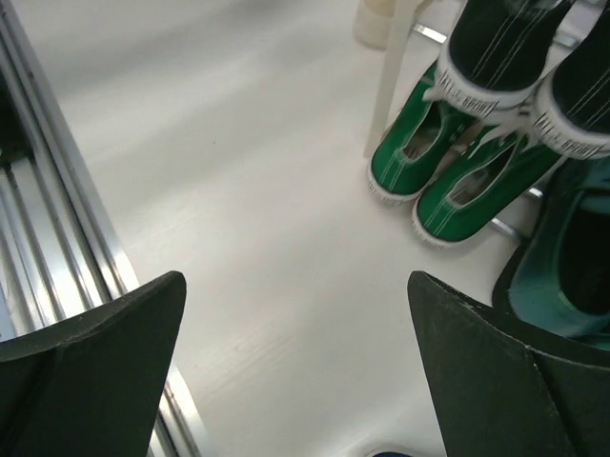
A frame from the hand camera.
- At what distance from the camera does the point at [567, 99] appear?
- 222 millimeters
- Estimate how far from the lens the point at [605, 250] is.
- 318 millimeters
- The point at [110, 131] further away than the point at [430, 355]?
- Yes
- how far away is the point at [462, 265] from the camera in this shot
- 407 millimeters
